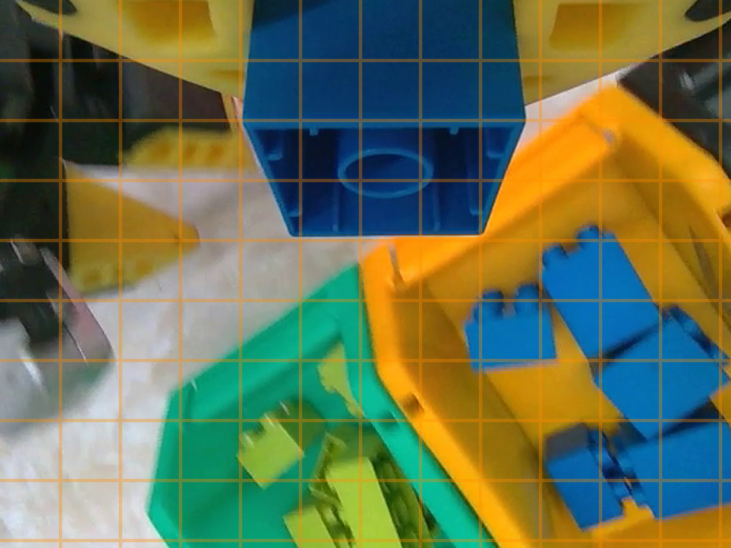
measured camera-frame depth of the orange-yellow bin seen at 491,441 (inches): 8.4
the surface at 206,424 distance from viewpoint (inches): 10.7
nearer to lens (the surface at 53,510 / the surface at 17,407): surface at 17,407
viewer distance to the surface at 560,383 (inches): 9.8
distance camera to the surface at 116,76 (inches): 7.2
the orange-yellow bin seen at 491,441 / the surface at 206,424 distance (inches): 5.4
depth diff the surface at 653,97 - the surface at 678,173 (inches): 1.0
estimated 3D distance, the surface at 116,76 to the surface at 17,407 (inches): 4.1
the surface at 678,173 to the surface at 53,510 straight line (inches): 15.4
